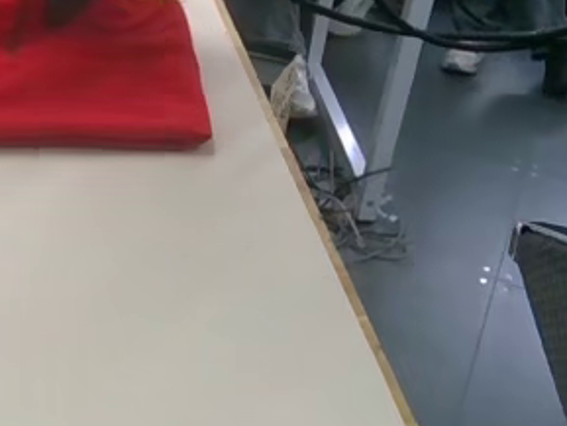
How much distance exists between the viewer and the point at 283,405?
11.20 inches

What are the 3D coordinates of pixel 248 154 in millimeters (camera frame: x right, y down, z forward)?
(-20, -32, 427)

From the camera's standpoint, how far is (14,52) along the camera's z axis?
0.452m

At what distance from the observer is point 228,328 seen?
0.313 m

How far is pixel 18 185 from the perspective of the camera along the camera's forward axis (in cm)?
37.0

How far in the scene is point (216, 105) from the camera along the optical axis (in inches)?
18.41

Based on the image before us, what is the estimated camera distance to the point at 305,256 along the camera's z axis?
1.185ft

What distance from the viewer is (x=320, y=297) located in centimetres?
33.9

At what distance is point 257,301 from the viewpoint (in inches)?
13.01

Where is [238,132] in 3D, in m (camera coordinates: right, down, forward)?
(-0.027, -0.046, 0.446)

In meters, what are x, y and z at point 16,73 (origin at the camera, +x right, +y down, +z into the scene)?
(-0.155, -0.081, 0.431)

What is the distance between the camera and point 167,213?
371 mm
